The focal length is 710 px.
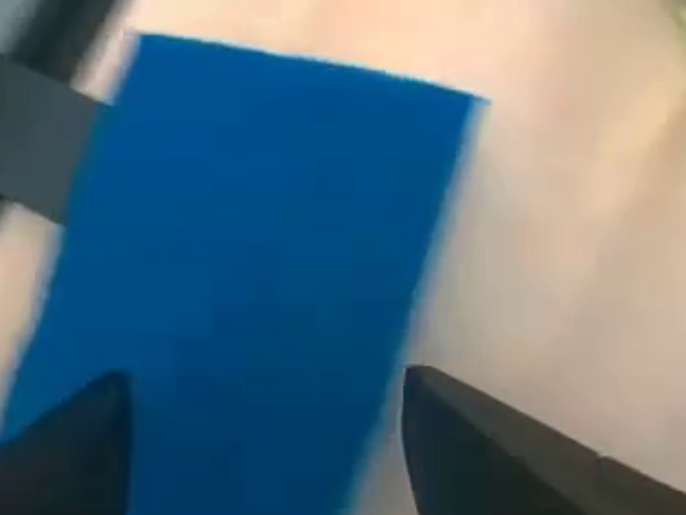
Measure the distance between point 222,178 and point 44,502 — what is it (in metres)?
0.06

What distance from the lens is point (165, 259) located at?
0.357ft

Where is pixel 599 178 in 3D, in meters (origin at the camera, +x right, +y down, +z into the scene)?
(0.040, -0.013, 0.125)

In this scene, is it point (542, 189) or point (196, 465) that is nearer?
point (196, 465)

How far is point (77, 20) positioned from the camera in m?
0.14

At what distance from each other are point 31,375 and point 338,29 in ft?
0.27

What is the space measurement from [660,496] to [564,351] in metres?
0.05

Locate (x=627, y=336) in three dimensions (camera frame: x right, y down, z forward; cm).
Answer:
(4.3, 1.2, 12.0)

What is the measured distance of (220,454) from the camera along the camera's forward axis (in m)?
0.10

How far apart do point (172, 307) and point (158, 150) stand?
2.6 cm

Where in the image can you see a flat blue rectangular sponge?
[244,294]

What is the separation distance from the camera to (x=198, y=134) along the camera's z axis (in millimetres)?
111

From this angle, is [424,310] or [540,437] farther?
[424,310]

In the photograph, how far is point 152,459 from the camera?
103 millimetres

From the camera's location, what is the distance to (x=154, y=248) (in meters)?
0.11

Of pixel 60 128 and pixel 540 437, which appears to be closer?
pixel 540 437

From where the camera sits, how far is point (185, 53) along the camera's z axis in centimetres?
11.4

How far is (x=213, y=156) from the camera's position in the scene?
11.1 centimetres
